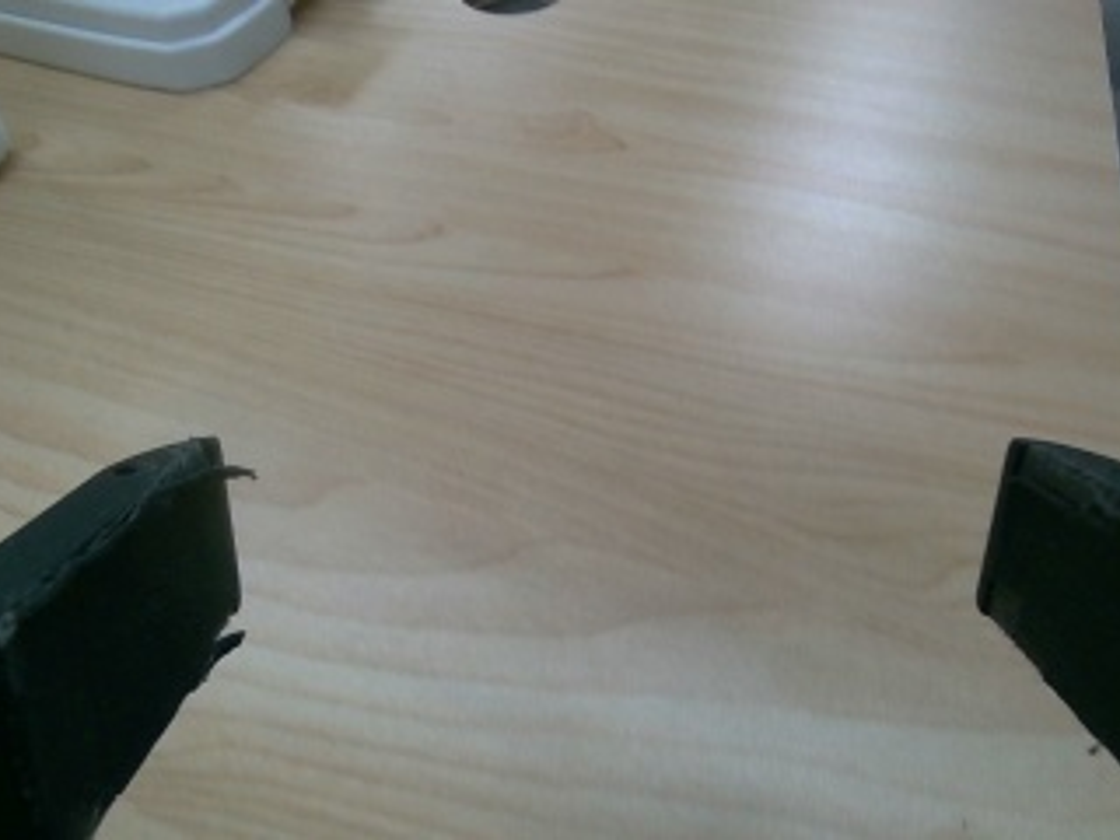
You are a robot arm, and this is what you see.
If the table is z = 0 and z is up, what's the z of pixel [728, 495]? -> 0.0 cm
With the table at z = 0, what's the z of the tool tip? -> 7.4 cm
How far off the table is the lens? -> 17.0 cm
